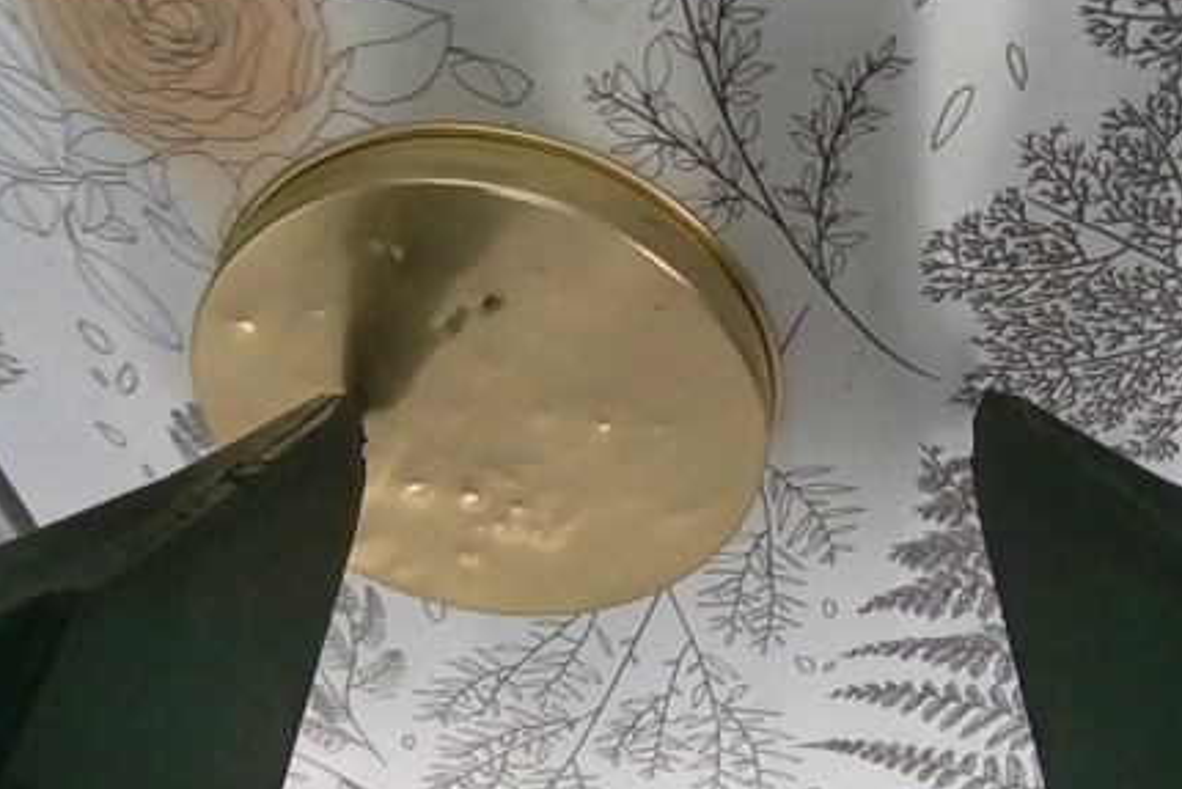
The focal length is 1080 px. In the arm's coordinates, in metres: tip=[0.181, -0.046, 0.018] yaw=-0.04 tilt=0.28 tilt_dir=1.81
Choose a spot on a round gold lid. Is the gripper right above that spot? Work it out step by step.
Round gold lid: pixel (556, 350)
Spot straight below the gripper: (667, 415)
Gap right in the picture ~ -0.014 m
Gap up in the picture ~ 0.010 m
Picture right, in the arm's axes = (cos(yaw), sin(yaw)) = (cos(-0.04), sin(-0.04)) = (0.999, -0.040)
Picture up, in the arm's axes = (-sin(yaw), cos(yaw)) = (0.040, 0.999)
Move = gap right * picture right + gap up * picture up = -0.014 * (0.999, -0.040) + 0.010 * (0.040, 0.999) = (-0.014, 0.011) m
Goal = tip + move = (0.181, -0.046) + (-0.014, 0.011) = (0.167, -0.035) m
Length of the move = sqrt((-0.014)**2 + 0.011**2) = 0.018 m
Lined up (within 0.02 m)? 0.018 < 0.02, so yes
